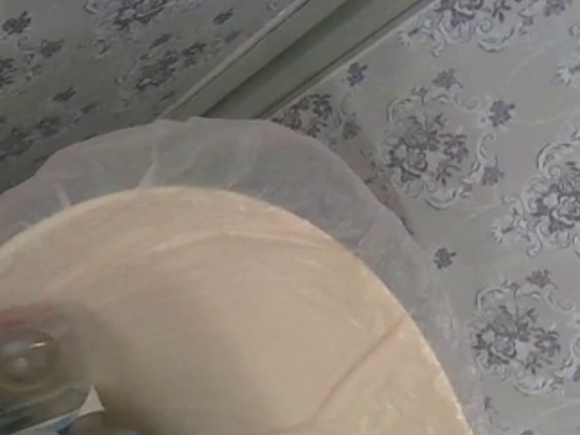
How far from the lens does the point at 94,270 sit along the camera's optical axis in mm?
293

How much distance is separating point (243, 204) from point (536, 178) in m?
0.17

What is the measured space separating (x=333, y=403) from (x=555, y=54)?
0.20 m

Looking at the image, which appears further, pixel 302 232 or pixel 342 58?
pixel 342 58

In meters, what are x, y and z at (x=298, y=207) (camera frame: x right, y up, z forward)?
(0.003, 0.003, 0.280)

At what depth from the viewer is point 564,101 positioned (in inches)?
13.74

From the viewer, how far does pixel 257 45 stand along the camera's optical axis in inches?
15.66

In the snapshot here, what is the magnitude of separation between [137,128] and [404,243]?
127 mm

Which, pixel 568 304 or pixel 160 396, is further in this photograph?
pixel 160 396

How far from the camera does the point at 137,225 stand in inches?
10.26

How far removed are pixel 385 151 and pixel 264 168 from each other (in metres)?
0.16

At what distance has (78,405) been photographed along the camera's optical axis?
1.007 ft

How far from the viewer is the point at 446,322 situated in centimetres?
31.5

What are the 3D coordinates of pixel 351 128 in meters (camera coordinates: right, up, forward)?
(0.035, 0.051, 0.422)

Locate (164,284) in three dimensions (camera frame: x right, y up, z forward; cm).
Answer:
(-5.8, -3.1, 32.1)

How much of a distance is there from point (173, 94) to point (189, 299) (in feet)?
0.49

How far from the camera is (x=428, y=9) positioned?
14.92 inches

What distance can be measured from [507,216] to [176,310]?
0.18m

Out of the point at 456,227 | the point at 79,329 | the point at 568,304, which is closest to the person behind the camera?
the point at 79,329

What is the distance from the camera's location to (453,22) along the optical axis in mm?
373

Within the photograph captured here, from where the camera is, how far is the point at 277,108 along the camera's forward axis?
17.14 inches

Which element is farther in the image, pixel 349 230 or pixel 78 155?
pixel 349 230

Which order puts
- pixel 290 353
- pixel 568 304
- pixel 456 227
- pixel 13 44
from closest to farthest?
pixel 13 44, pixel 290 353, pixel 568 304, pixel 456 227
